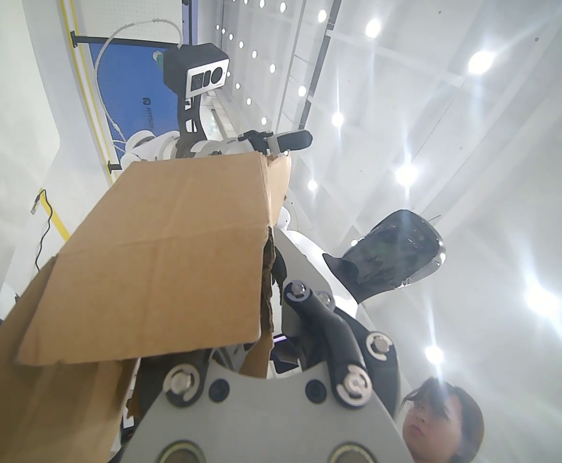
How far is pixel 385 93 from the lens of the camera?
161.88 inches

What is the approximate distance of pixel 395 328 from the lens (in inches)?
176.09

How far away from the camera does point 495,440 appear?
2.956m

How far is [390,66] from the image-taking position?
3.893m

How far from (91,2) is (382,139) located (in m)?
4.541

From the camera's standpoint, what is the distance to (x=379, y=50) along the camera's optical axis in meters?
3.953

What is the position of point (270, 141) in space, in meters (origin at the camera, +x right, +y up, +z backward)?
(-0.012, 0.107, -0.268)

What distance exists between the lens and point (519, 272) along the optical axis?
2.914 metres

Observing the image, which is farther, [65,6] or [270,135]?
[65,6]

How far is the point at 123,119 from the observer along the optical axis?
2605mm

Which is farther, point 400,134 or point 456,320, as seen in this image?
point 400,134

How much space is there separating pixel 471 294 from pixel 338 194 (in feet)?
9.966

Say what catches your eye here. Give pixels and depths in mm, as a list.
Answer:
- carton (156, 261): 72 mm

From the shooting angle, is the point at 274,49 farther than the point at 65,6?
Yes

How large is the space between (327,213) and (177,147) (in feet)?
18.186

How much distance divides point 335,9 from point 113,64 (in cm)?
447.0

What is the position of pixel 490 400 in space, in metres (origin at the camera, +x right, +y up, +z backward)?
(3.081, -2.466, -3.121)

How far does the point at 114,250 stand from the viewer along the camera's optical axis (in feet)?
0.241
